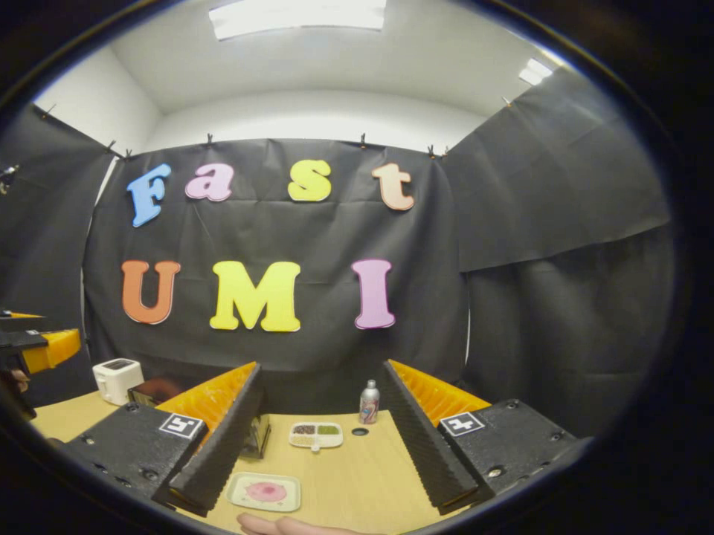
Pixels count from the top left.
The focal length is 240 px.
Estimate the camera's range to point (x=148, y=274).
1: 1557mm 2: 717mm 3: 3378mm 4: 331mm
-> 2
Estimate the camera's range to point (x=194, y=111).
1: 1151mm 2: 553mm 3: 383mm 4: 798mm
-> 1
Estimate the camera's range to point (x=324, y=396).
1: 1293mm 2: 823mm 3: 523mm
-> 2
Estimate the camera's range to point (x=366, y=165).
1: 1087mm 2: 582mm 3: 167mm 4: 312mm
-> 1
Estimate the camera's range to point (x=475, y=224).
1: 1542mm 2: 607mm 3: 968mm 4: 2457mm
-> 3
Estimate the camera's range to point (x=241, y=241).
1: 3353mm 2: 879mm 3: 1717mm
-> 2
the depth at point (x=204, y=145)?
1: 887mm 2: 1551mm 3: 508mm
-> 1
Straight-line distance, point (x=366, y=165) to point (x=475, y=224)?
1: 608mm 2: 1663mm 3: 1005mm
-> 1
